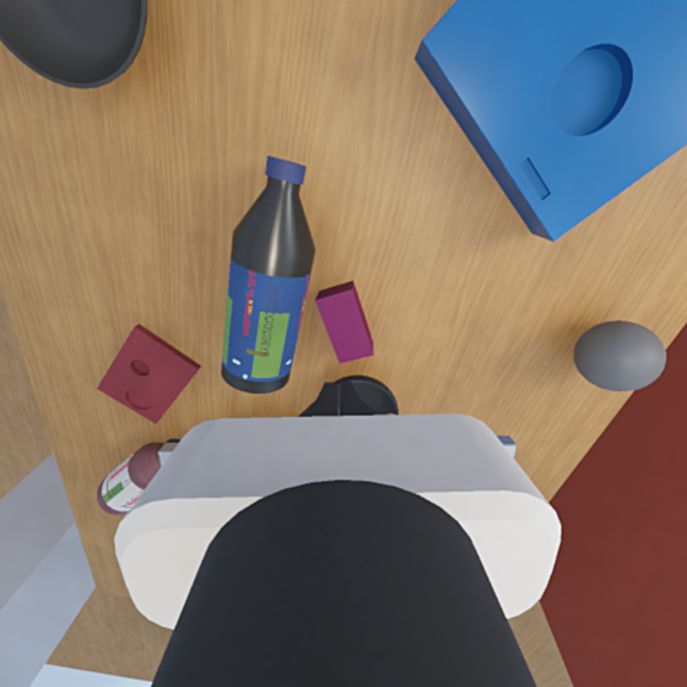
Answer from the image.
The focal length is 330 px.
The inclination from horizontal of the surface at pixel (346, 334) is 0°.
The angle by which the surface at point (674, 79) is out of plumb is 90°.
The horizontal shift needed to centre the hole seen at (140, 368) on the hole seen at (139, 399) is 49 millimeters.
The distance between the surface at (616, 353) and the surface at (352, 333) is 231 millimeters.
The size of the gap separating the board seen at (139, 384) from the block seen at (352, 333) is 166 millimeters.
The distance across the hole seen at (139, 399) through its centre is 33 millimeters.
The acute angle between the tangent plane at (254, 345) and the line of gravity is 86°.
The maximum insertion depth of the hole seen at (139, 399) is 4 millimeters.
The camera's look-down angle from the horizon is 62°.
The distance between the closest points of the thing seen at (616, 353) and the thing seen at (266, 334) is 263 millimeters.
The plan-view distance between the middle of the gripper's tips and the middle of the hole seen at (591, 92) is 211 millimeters.
